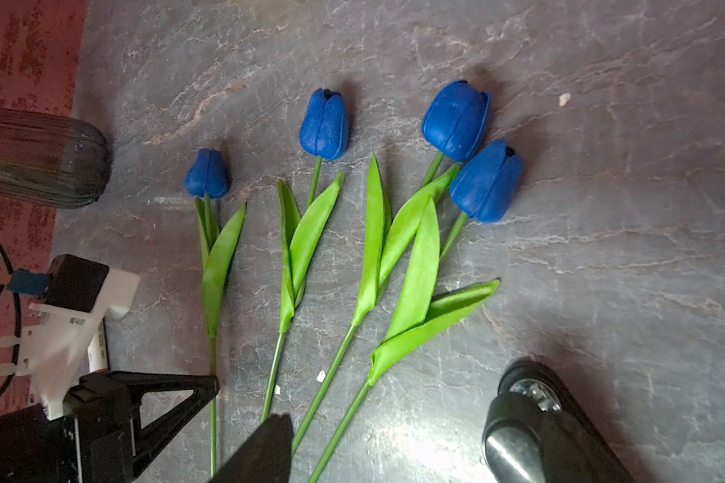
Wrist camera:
end effector lateral offset to the stem at <361, 395> ... left by 3.5 centimeters
the stem at <361, 395> forward separation from the jaw tips along the gripper's pointing direction ... 11.4 centimeters
gripper-frame in-plane TCP move to the blue tulip at <325, 126> ... left by 6.1 centimeters / up by 3.2 centimeters
